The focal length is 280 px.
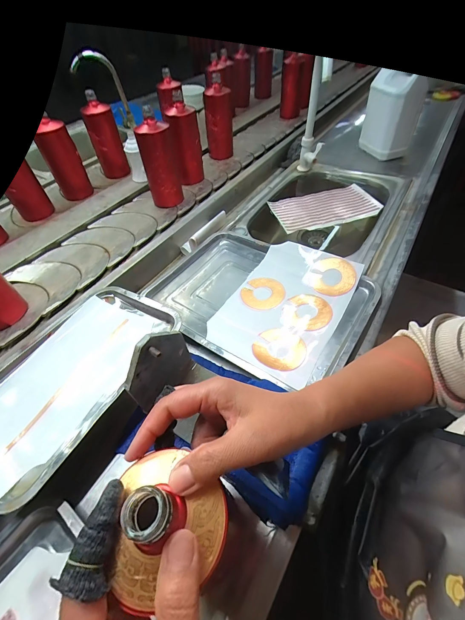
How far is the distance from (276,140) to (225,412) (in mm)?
1072

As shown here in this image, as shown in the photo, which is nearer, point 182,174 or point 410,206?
point 410,206

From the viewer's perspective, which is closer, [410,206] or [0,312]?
[0,312]

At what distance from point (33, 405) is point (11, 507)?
0.430 feet

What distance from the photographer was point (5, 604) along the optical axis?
0.913 feet

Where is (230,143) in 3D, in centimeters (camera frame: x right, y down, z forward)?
(-0.8, -55.6, 92.4)

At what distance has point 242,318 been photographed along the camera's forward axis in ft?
1.603

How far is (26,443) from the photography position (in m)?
0.339

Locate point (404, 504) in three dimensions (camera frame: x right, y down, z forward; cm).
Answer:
(14.1, 15.9, 22.7)

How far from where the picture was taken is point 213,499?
176mm

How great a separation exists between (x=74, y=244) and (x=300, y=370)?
593mm

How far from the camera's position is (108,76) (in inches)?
44.55

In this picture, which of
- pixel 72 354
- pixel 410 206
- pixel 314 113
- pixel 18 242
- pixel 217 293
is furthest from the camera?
pixel 314 113

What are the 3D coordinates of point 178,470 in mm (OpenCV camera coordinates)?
(-34, 102, 176)

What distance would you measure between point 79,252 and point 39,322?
213 mm

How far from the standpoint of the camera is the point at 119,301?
490mm

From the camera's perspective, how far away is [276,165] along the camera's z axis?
2.907 feet

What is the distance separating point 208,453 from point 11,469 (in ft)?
0.949

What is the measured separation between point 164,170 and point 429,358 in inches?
25.69

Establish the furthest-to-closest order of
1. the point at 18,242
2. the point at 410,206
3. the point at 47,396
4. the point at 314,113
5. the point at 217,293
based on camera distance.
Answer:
the point at 314,113, the point at 410,206, the point at 18,242, the point at 217,293, the point at 47,396

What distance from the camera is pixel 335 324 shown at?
0.465 m

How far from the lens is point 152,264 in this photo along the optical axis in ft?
2.072

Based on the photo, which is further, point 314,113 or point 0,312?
point 314,113
